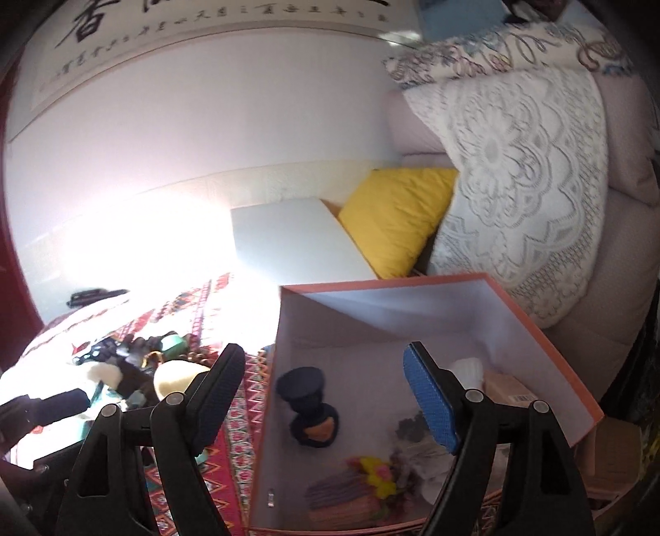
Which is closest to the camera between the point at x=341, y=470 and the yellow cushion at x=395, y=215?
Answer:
the point at x=341, y=470
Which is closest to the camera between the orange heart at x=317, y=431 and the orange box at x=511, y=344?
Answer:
the orange heart
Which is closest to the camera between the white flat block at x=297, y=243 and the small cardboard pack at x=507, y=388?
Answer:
the small cardboard pack
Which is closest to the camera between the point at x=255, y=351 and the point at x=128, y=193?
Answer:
the point at x=255, y=351
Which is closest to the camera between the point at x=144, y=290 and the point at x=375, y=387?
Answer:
the point at x=375, y=387
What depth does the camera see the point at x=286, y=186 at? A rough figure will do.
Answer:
33 inches
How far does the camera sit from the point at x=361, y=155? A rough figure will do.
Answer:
33 inches
